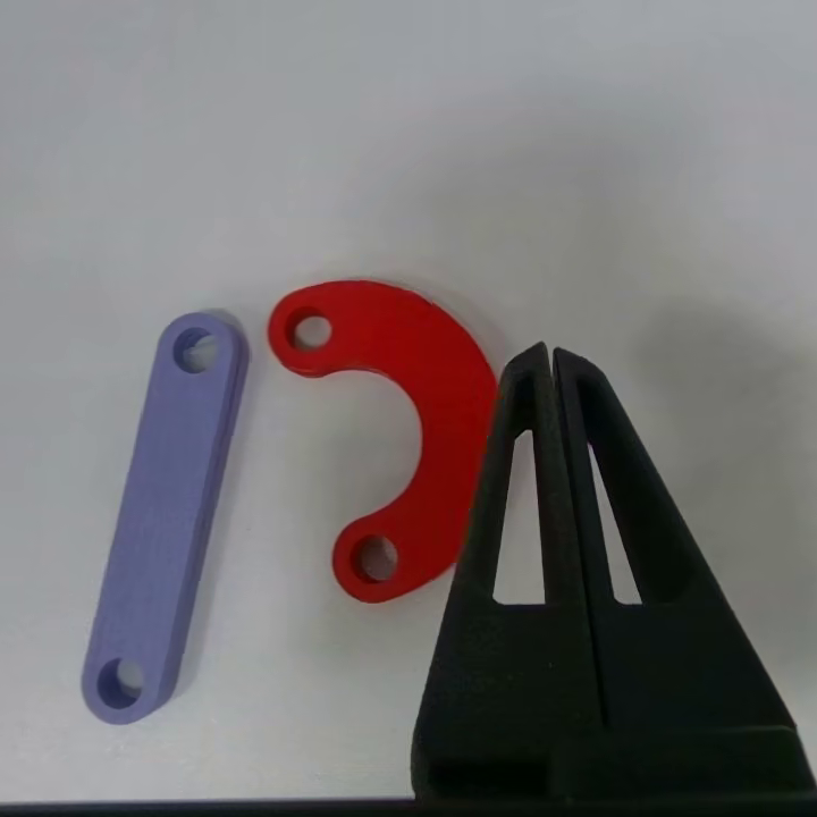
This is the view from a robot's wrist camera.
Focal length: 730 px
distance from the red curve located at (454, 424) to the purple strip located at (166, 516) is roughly 0.064 meters
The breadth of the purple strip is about 0.019 meters.
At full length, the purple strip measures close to 0.089 meters.
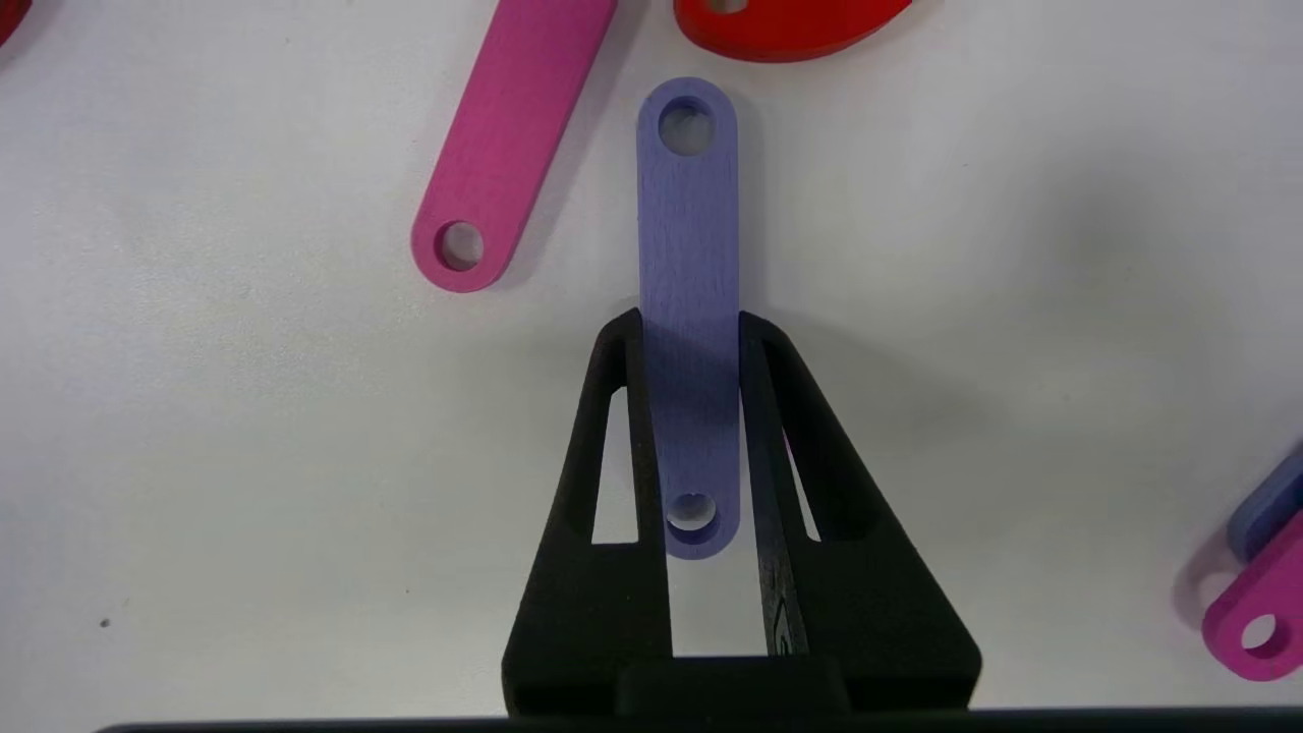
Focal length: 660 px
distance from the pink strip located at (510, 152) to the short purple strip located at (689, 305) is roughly 0.042 meters
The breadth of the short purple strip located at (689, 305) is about 0.016 meters.
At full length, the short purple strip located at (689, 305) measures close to 0.086 meters.
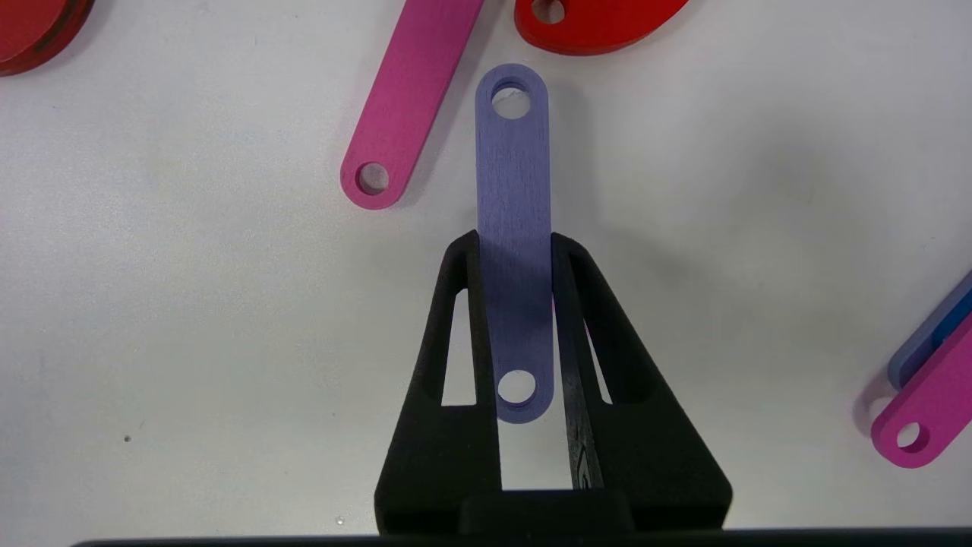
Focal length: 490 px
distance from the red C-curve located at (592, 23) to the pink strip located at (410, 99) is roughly 0.052 meters
